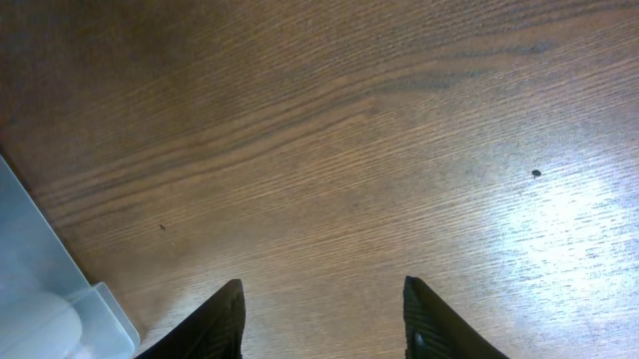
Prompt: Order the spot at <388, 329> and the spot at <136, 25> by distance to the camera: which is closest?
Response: the spot at <136, 25>

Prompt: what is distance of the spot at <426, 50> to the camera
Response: roughly 184 mm

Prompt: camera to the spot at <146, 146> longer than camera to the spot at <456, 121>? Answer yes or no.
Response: yes

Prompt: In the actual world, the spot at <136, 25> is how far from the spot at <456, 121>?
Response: roughly 208 mm

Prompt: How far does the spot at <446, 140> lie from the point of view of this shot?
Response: roughly 196 mm

